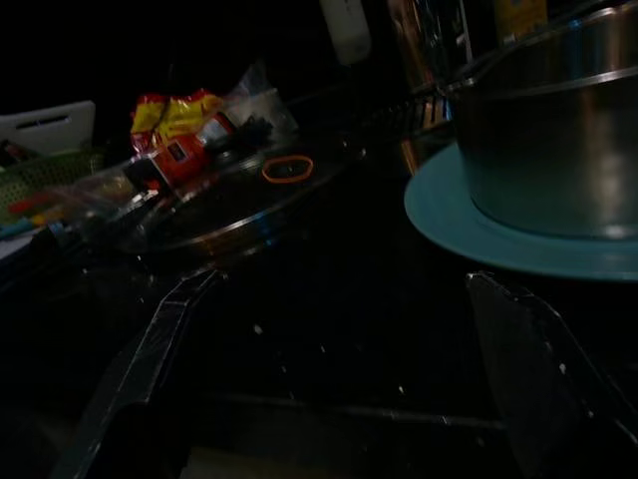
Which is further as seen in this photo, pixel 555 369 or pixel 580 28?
pixel 580 28

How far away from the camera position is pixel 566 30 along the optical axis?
0.235m

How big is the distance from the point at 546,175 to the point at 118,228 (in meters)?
0.420

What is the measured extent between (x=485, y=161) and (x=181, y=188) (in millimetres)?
349

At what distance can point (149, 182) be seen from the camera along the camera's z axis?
1.466ft

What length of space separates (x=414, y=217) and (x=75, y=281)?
34.1cm

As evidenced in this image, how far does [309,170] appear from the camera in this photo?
0.362 metres

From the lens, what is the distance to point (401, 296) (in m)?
0.184

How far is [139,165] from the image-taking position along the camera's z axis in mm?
442

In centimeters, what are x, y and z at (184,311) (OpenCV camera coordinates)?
(-2.6, 1.5, 7.9)

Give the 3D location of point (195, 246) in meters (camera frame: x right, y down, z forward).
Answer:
(-0.099, 0.008, 0.325)

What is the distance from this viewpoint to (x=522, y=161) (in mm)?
166

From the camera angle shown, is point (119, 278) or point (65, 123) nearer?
point (119, 278)

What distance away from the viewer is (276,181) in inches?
13.96

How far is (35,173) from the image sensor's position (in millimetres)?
705

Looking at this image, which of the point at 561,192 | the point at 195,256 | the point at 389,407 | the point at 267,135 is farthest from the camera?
the point at 267,135

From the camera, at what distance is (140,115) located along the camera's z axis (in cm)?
58.4

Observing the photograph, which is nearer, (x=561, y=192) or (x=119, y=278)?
(x=561, y=192)

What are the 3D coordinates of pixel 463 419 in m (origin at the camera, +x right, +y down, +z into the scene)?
(0.042, 0.054, 0.120)

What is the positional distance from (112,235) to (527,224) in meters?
0.414

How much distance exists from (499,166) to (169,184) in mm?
368

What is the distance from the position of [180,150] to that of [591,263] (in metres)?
0.411

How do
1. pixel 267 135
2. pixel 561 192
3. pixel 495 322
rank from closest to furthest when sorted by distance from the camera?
1. pixel 495 322
2. pixel 561 192
3. pixel 267 135
